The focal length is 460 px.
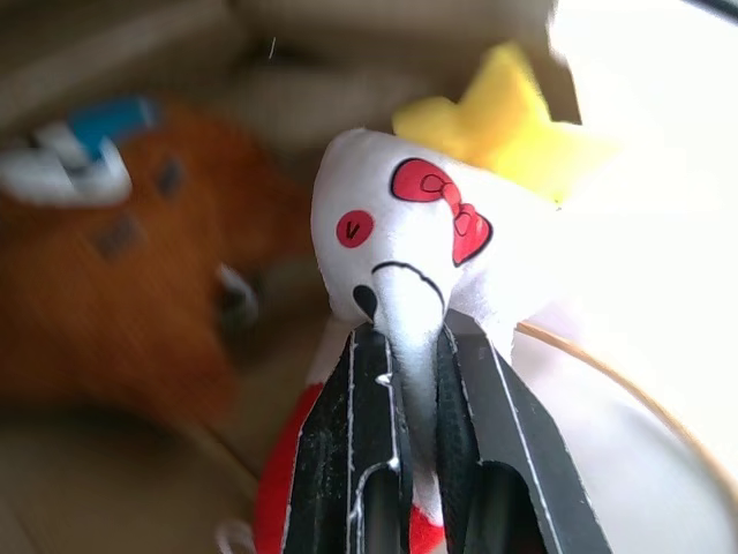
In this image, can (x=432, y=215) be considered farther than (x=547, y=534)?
Yes

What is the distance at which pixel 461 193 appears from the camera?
0.339ft

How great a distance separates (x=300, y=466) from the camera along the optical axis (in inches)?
2.52

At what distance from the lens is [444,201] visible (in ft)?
0.328

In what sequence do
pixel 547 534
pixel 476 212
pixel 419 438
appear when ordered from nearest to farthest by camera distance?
pixel 547 534 → pixel 419 438 → pixel 476 212

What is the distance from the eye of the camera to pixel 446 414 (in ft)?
0.228

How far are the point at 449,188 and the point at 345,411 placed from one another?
57 millimetres

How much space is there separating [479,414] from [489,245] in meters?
0.054

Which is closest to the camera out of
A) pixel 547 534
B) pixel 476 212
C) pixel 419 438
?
pixel 547 534

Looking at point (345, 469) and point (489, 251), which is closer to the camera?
point (345, 469)

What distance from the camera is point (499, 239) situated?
4.36 inches

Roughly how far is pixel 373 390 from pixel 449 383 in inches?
0.49

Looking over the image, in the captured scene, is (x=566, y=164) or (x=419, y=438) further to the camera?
(x=566, y=164)

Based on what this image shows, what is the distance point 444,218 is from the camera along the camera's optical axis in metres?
0.098

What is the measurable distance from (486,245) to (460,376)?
46mm

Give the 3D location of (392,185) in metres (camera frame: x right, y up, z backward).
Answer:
(0.007, 0.020, -0.100)

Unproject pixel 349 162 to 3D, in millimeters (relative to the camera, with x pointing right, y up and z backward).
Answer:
(-3, 28, -112)

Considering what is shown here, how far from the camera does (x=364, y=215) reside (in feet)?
0.327

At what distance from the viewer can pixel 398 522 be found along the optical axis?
5.9 cm

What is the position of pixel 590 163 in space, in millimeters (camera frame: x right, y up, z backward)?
(61, 30, -120)

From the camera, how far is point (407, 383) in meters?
0.080

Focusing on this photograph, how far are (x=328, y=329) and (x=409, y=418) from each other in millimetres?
43

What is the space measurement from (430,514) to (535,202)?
0.262ft
